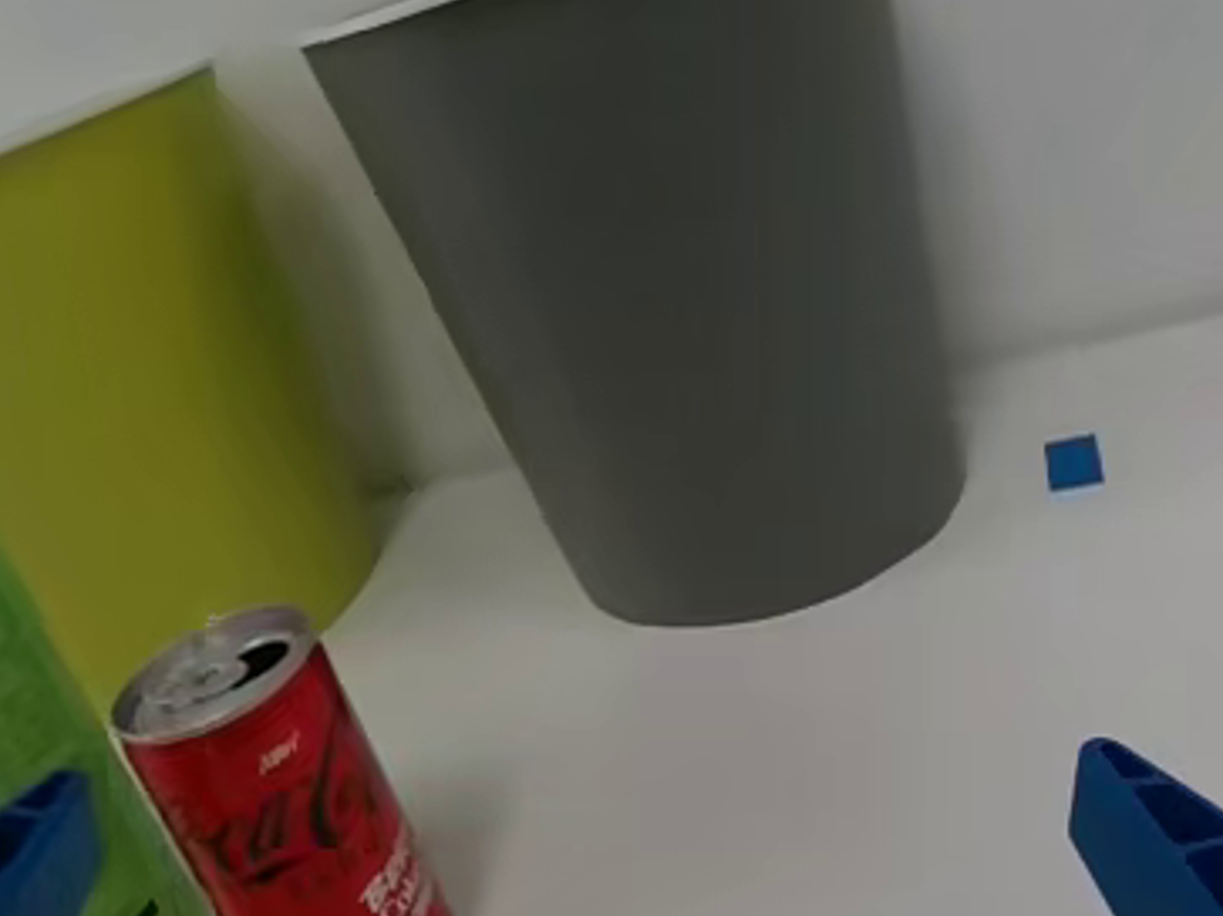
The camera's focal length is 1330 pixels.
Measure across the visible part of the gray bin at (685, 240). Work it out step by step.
True span: about 16.1 cm
Opposite edges: (465, 359), (915, 197)
Apparent span = sqrt((915 - 465)^2 + (359 - 197)^2) = 478 px
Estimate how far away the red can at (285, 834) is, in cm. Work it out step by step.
True span: about 4.7 cm
Opposite edges: (200, 878), (387, 784)
Apparent span = sqrt((387 - 200)^2 + (878 - 784)^2) = 209 px
Distance = focal length * true span / apparent span = 1330 * 4.7 / 209 = 29.9 cm
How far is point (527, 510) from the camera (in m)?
0.60
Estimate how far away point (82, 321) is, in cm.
47.5
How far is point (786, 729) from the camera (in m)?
0.40
